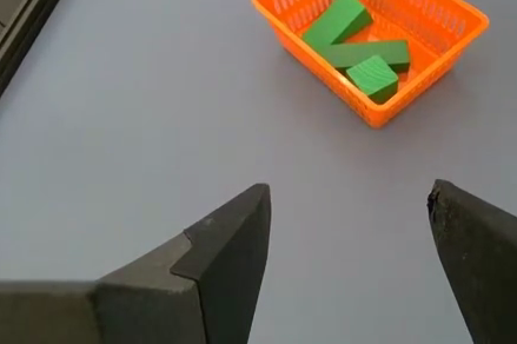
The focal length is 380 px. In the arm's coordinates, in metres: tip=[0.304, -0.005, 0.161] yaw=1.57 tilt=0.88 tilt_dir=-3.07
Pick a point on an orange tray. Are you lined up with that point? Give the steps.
Orange tray: at (443, 10)
Where the gripper would land if lowered straight down: (354, 290)
Error right in the image ≈ 0.079 m
Error up in the image ≈ 0.193 m
Image right, in the arm's axes = (cos(yaw), sin(yaw)) = (cos(1.57), sin(1.57)) = (0.001, 1.000)
Image up, in the arm's axes = (-sin(yaw), cos(yaw)) = (-1.000, 0.001)
Move = error right · image right + error up · image up = 0.079 · (0.001, 1.000) + 0.193 · (-1.000, 0.001) = (-0.193, 0.079) m
Goal = tip + move = (0.304, -0.005) + (-0.193, 0.079) = (0.111, 0.074) m
Length of the move = √((-0.193)² + 0.079²) = 0.209 m
Lined up (within 0.02 m)? 0.209 ≥ 0.02, so no
